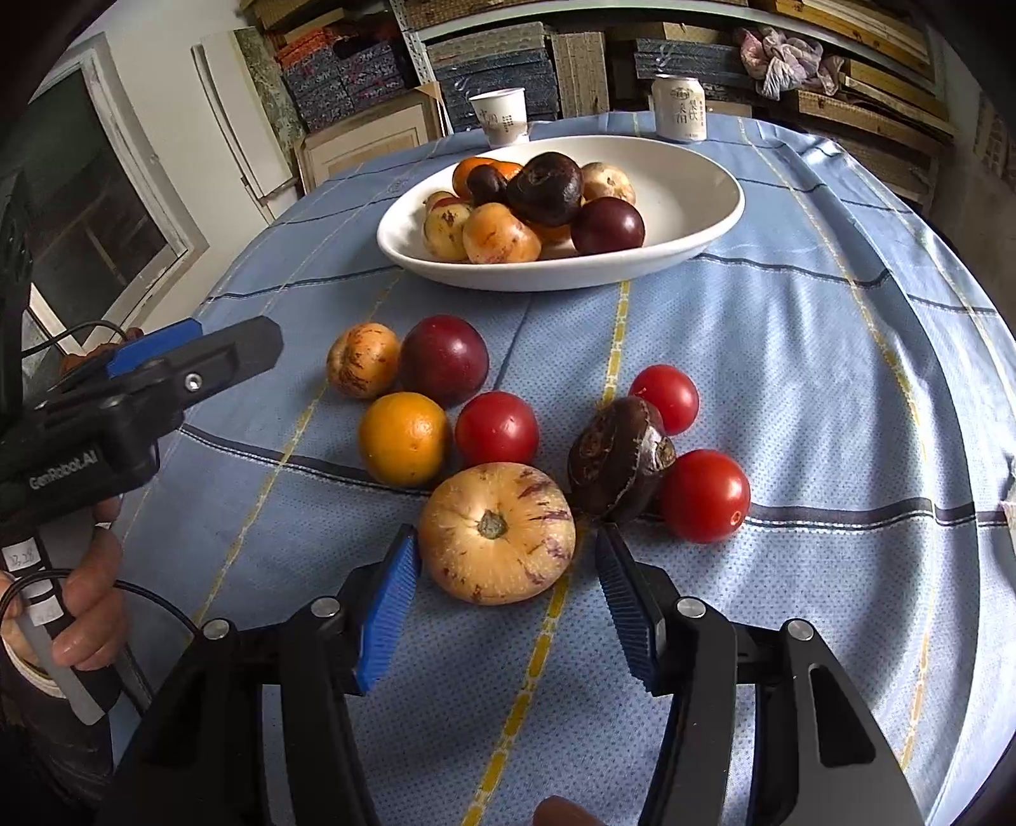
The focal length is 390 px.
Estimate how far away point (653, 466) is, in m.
0.11
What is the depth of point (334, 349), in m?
0.18
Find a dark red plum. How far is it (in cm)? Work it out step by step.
Pixel: (444, 360)
Edges: (402, 344), (487, 377)
Apparent span = sqrt((487 - 402)^2 + (377 - 344)^2) = 91 px
True span: about 3.9 cm
Distance from the camera = focal length * true span / apparent span = 390 * 3.9 / 91 = 16.7 cm
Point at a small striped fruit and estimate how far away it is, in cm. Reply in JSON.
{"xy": [361, 360], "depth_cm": 16.8}
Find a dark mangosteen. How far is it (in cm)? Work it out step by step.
Pixel: (619, 458)
Edges: (581, 514), (657, 409)
Apparent span = sqrt((657 - 581)^2 + (514 - 409)^2) = 130 px
True span: about 4.0 cm
Distance from the camera = focal length * true span / apparent span = 390 * 4.0 / 130 = 12.0 cm
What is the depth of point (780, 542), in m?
0.11
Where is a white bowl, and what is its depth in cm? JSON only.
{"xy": [698, 190], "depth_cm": 22.1}
